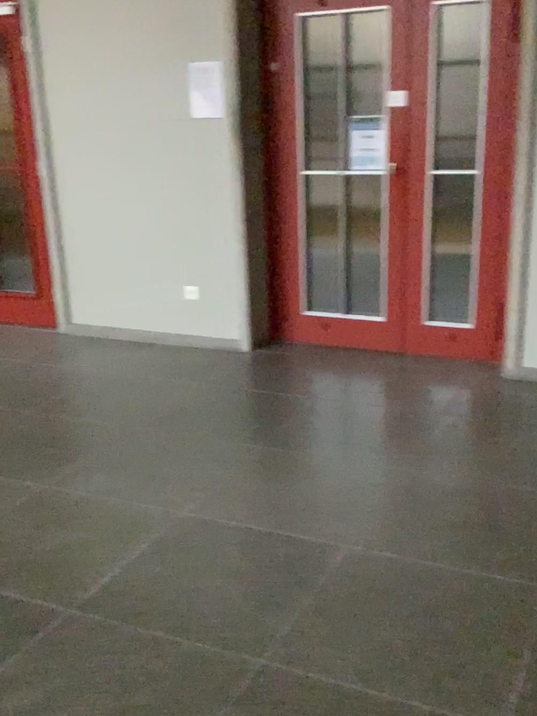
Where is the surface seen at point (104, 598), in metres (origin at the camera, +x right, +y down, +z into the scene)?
(-0.52, 0.77, 2.73)

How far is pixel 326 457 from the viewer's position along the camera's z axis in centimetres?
373

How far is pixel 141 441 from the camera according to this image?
396 cm

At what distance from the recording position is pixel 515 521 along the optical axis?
3103 mm

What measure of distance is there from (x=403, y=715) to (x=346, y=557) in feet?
2.59

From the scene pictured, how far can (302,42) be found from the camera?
193 inches

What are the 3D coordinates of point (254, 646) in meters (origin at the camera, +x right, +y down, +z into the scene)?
(-0.04, 0.84, 2.46)

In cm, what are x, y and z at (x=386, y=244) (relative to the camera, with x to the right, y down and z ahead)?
(69, -67, 497)

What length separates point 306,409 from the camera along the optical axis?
430 cm

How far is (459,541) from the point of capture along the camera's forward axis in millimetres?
2986

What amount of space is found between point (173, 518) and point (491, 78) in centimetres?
284

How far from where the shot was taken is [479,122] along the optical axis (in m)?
4.57

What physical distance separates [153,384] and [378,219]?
1.63 metres

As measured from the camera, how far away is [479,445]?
3798mm

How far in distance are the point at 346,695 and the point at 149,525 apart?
1177 mm

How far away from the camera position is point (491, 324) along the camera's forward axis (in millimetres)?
4826
